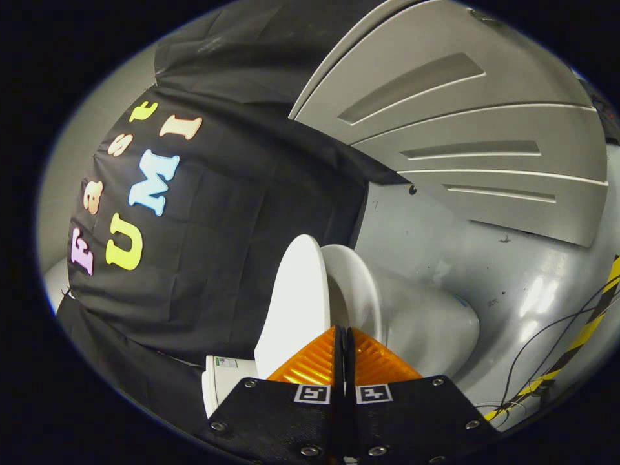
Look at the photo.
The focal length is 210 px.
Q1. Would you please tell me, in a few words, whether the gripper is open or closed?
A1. It is closed.

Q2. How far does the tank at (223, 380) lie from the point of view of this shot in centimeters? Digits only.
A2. 35.0

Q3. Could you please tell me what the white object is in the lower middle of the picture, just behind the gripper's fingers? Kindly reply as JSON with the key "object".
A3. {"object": "toilet"}

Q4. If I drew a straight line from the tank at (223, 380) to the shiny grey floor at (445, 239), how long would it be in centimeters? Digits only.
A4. 75.8

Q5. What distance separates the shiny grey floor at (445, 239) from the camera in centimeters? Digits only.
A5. 54.0

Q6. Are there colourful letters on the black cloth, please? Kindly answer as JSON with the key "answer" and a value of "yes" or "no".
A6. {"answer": "yes"}

